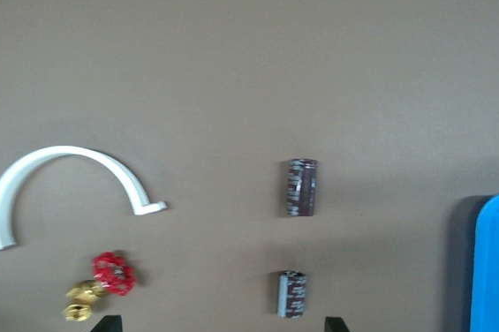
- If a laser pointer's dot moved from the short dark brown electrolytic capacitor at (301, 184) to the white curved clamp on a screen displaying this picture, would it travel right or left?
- Left.
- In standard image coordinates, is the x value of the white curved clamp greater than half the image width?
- No.
